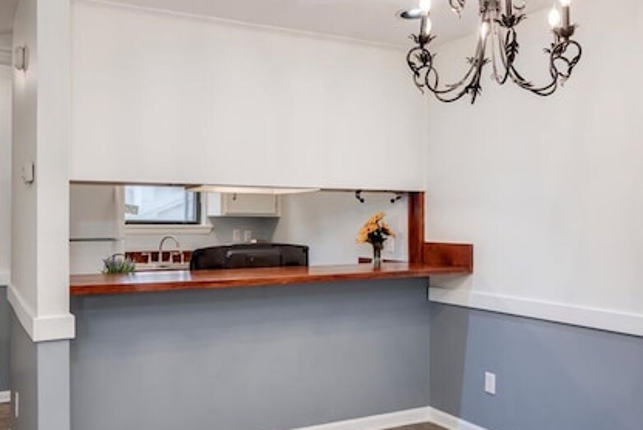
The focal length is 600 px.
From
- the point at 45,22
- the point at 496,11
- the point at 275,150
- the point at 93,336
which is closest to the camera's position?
the point at 496,11

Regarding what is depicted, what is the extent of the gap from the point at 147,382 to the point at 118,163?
1139 millimetres

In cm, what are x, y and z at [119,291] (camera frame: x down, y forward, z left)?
(34, 260, 90)

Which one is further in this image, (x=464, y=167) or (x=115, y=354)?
(x=464, y=167)

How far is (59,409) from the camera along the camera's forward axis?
232cm

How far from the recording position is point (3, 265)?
4.02 meters

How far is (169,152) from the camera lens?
306 centimetres

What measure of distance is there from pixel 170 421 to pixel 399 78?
2483 millimetres

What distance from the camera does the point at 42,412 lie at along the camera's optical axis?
7.48ft

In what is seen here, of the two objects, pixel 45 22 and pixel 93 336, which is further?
pixel 93 336

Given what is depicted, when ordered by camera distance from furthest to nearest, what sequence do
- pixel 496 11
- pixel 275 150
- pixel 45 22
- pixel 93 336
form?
pixel 275 150
pixel 93 336
pixel 45 22
pixel 496 11

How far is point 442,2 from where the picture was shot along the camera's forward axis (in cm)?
311

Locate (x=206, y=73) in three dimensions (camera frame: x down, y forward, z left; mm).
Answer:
(-760, 3191, 622)

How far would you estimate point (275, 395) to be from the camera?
3434 mm

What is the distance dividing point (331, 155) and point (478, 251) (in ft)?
3.40

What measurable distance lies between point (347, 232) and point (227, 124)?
4.67 ft

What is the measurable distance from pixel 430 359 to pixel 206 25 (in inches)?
98.5

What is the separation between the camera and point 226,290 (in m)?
3.25

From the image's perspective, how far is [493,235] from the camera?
11.8ft

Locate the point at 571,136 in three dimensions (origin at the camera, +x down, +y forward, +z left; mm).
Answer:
(-392, 3187, -1246)

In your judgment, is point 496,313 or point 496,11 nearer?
point 496,11

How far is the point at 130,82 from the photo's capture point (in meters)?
2.94

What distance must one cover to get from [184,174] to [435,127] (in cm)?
171
